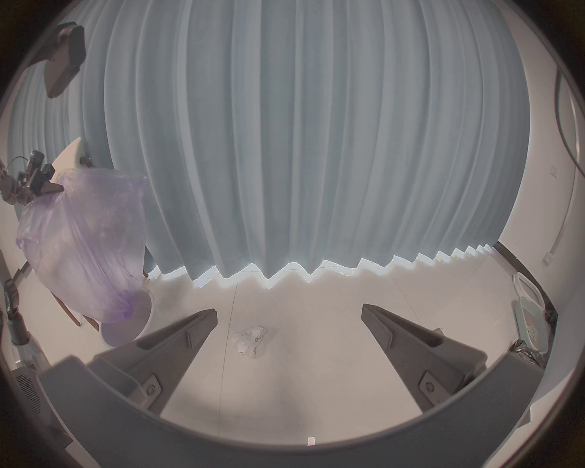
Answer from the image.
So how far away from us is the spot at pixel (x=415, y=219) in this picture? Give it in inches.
25.3 in

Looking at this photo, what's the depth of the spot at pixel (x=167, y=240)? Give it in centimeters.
65.1 cm

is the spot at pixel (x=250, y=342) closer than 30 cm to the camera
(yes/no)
no

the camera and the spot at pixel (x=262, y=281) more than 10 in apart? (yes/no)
yes

